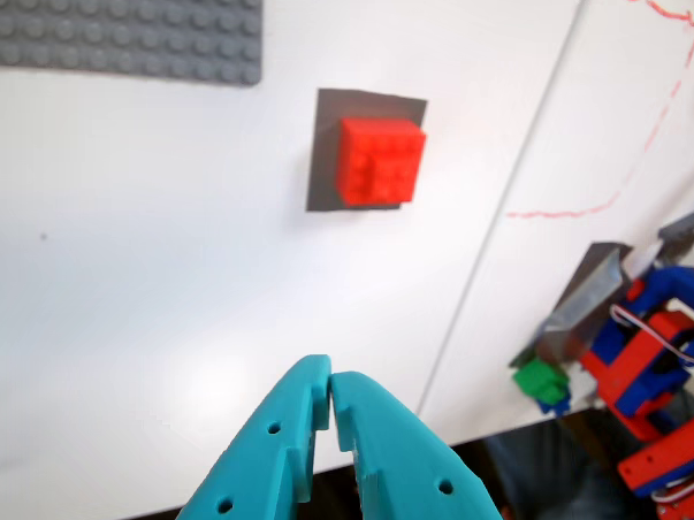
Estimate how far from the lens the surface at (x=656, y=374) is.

I'd estimate 28.3 cm.

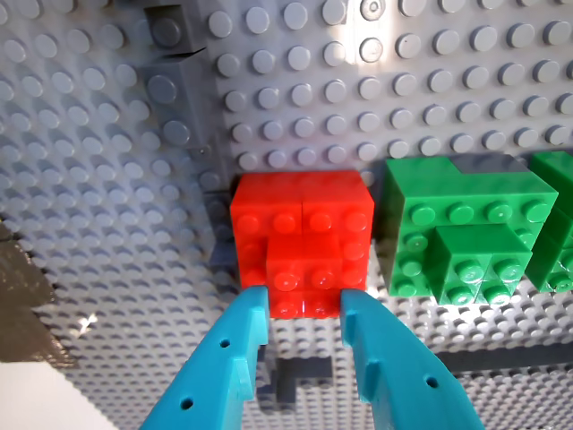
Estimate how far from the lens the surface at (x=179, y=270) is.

I'd estimate 10.2 cm.

